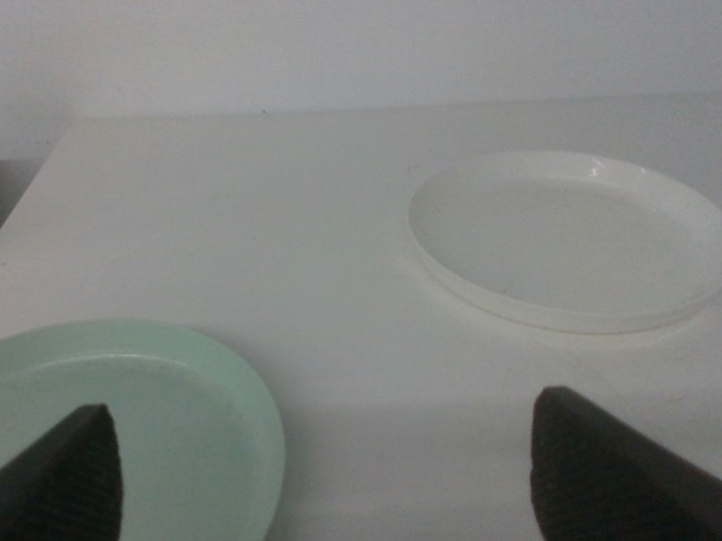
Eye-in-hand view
the white bowl located at <566, 238> distance along gripper axis (centimeters): 31.0
the white bowl located at <566, 238> lateral side: right
fingertips to the mint green bowl located at <184, 392> along approach axis (centimeters): 18.7
the mint green bowl located at <184, 392> left-right relation to gripper: left
